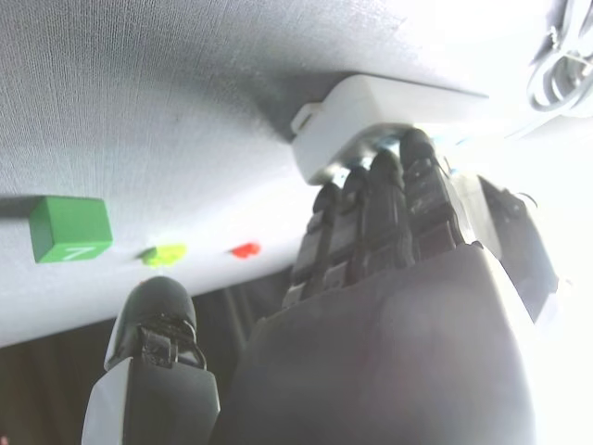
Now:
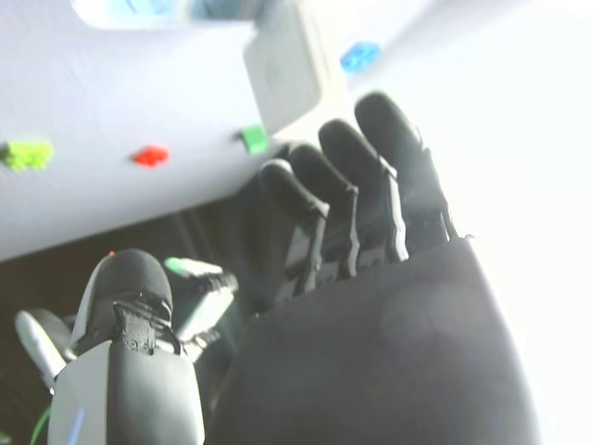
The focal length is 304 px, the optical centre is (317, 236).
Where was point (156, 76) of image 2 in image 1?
[292, 198]
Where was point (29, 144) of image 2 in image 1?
[170, 247]
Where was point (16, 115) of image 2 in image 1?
[179, 228]
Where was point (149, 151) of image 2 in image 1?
[247, 247]
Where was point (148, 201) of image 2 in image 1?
[214, 280]
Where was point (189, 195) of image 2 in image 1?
[247, 273]
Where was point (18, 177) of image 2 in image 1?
[141, 269]
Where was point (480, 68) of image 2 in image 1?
[542, 188]
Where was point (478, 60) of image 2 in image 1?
[541, 182]
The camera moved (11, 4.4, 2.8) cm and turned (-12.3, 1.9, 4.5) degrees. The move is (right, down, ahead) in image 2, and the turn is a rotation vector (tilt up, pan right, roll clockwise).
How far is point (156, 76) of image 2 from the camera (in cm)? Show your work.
Match in image 1: (292, 198)
Lens distortion: small
Without the rotation = (292, 198) rotated by (12.3, -1.9, -4.5) degrees = (275, 131)
Disparity in x = 275 - 156 = 119 px
Pixels from centre = 275 - 317 = -42 px
Depth = (focal length * move right - pixels from centre * move ahead) / disparity = (304 * 11 - (-42) * 2.8) / 119 = (3344 - (-117.6)) / 119 = 3461.6 / 119 = 29.1 cm
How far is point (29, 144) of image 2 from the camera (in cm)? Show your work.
Match in image 1: (170, 247)
Lens distortion: too large to triangulate
Depth: about 28.5 cm
